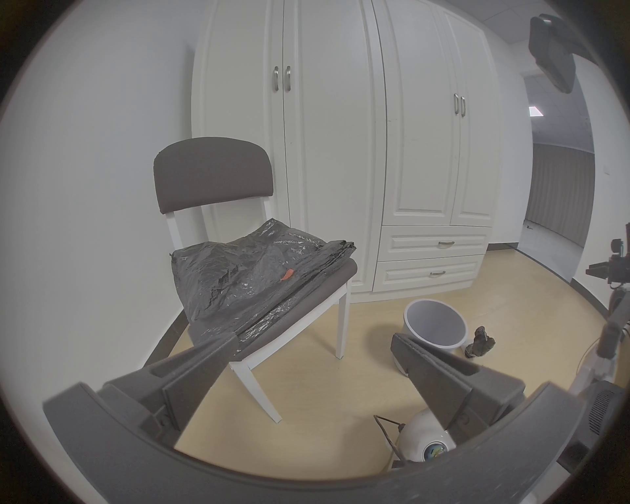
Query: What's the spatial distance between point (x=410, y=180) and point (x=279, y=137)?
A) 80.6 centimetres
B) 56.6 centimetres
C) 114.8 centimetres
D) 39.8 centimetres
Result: B) 56.6 centimetres
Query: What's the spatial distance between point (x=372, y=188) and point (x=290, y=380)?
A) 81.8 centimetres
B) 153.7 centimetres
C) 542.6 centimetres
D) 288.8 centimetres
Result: A) 81.8 centimetres
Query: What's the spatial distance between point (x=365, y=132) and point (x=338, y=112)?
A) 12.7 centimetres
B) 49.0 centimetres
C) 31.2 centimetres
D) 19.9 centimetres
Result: A) 12.7 centimetres
